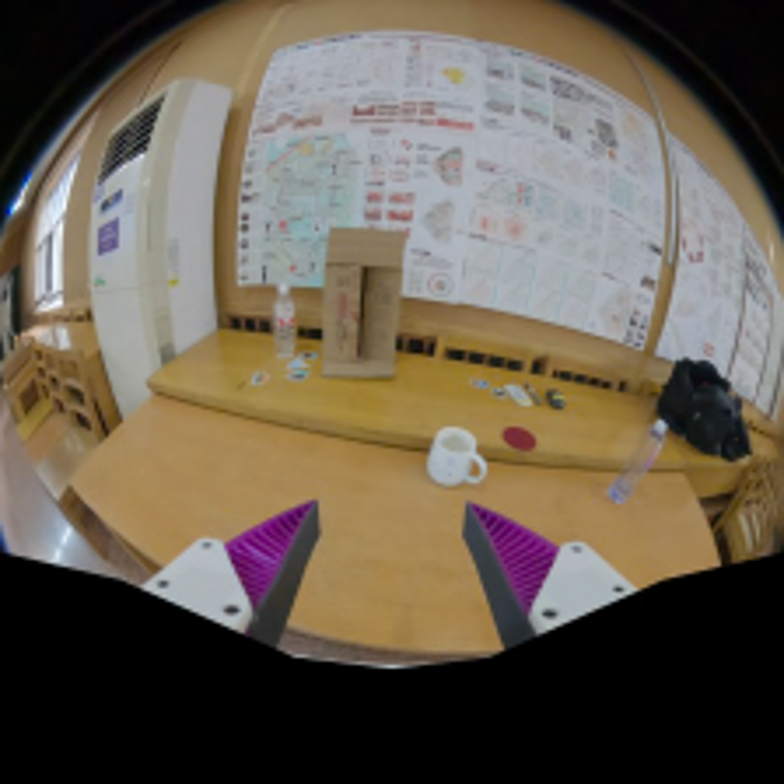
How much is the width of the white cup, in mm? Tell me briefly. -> The white cup: about 103 millimetres.
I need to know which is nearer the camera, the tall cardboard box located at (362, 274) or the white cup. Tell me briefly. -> the white cup
